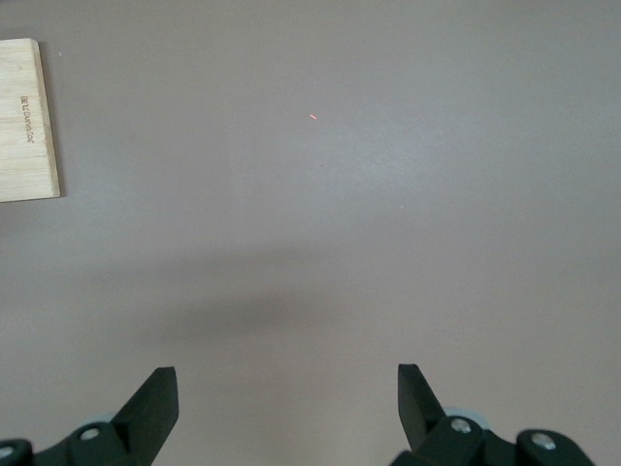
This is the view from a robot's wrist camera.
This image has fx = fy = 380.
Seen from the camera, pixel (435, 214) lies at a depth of 58.4 centimeters.
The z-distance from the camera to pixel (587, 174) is 57.2 centimeters.
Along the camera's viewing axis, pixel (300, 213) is 58.9 centimeters out.
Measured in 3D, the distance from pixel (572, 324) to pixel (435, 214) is 28.8 centimeters.
